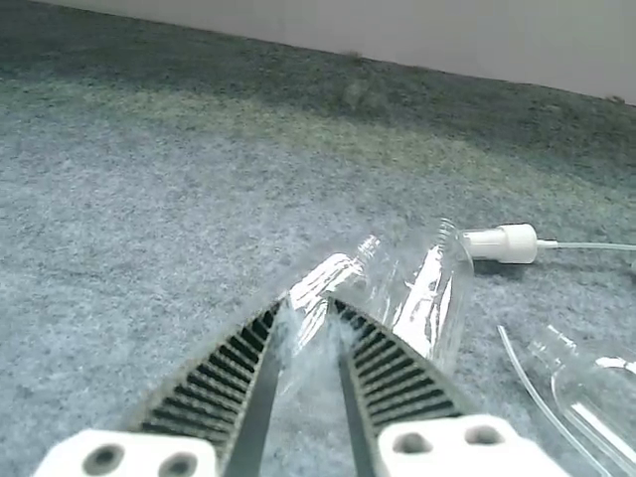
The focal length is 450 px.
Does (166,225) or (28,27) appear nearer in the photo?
(166,225)

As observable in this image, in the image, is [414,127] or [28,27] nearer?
[414,127]

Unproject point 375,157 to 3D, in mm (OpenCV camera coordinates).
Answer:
(42, -60, 329)

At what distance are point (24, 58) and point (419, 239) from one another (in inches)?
14.38

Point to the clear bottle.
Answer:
(316, 286)

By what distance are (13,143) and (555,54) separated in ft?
1.456

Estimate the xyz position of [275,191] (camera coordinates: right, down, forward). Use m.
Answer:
(-0.028, -0.032, 0.294)

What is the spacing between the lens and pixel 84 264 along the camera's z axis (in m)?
0.241

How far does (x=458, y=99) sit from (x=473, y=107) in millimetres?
16

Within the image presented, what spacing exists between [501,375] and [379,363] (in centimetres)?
14.2

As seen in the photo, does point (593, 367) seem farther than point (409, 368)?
Yes

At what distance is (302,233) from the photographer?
0.271 m

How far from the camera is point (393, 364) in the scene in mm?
102

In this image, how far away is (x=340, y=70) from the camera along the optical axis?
0.415m

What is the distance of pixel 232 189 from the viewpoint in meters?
0.292

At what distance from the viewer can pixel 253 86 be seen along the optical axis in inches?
15.02

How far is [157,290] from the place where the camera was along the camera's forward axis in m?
0.234

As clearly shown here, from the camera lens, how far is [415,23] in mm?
409
